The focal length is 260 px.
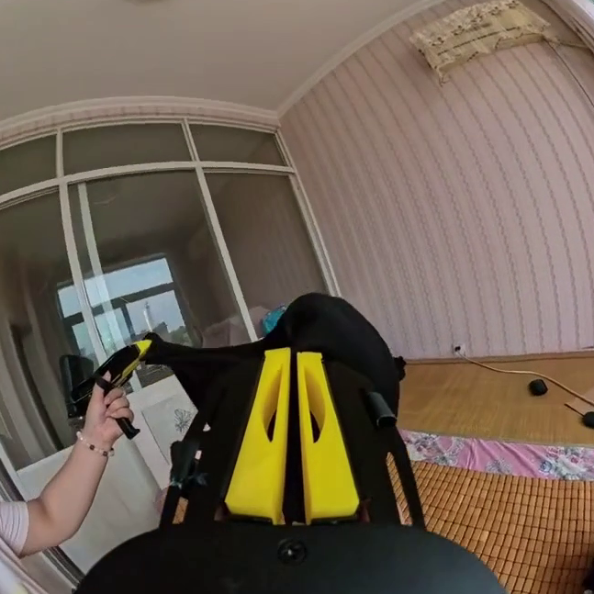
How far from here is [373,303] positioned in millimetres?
1892

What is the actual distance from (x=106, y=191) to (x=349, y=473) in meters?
1.686

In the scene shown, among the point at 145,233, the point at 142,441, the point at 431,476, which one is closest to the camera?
the point at 431,476

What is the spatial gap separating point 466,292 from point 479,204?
536 mm

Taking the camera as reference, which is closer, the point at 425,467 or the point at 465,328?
the point at 425,467

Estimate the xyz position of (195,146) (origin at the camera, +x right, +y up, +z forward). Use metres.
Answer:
(-0.691, 1.075, 1.580)

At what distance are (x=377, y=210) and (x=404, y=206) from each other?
0.647ft

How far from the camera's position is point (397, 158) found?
4.963ft

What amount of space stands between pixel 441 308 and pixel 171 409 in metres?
1.699

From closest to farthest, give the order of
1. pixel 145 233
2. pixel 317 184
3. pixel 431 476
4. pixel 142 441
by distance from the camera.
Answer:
pixel 431 476 < pixel 142 441 < pixel 145 233 < pixel 317 184

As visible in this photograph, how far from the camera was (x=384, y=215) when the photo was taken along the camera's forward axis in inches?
66.25

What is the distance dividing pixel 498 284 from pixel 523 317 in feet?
0.815

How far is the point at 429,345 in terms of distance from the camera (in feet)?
5.342

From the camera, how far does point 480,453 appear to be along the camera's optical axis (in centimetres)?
53.3

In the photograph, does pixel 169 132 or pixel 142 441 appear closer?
pixel 142 441

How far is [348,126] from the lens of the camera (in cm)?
168.5

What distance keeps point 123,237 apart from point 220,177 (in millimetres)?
808

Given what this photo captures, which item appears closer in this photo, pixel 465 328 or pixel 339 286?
pixel 465 328

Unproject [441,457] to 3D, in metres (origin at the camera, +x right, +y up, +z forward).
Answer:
(0.436, -0.454, 0.584)

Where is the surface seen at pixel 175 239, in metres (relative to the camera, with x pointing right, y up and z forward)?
(-0.747, 0.382, 1.499)

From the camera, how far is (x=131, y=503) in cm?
91.8

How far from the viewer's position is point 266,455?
6.2 cm

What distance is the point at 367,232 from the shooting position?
1.804m
